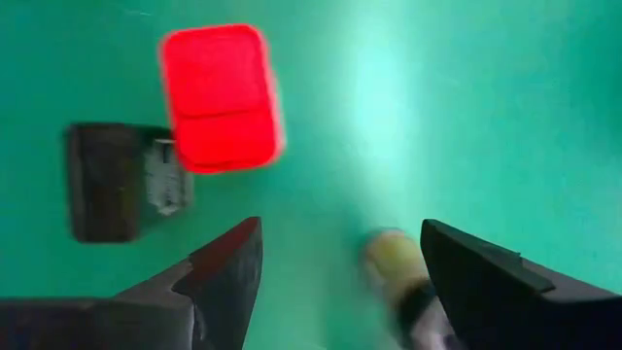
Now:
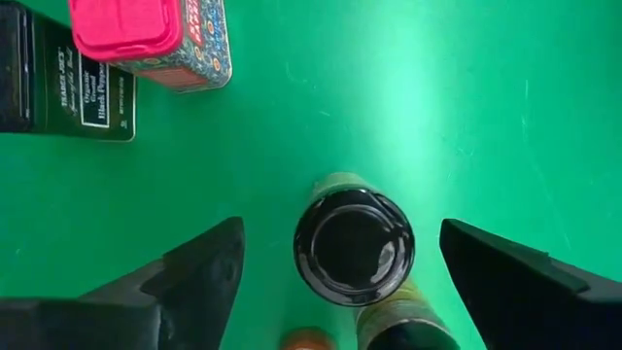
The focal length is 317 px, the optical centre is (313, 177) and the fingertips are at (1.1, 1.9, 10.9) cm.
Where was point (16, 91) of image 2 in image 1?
[126, 209]
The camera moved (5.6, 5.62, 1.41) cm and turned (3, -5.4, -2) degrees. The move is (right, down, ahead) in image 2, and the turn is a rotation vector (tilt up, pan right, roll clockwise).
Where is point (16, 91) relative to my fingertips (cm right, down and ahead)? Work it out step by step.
Match in image 1: (126, 209)
Lens distortion: small
Corrected for the turn = (126, 209) rotated by (-3, 5.4, 2) degrees = (162, 218)
Parallax in x = 162 - 16 = 146 px
Pixels from centre = 162 - 313 = -151 px
Depth = (focal length * move right - pixels from centre * move ahead) / parallax = (317 * 5.6 - (-151) * 1.41) / 146 = (1775.2 - (-212.91)) / 146 = 1988.11 / 146 = 13.6 cm
Right of the camera: about -12.9 cm
Down from the camera: about -3.7 cm
Offset = (right, down, depth) - fingertips = (-12.9, -3.7, 13.6) - (1.1, 1.9, 10.9) = (-14.0, -5.6, 2.7) cm
Between the fingers? no
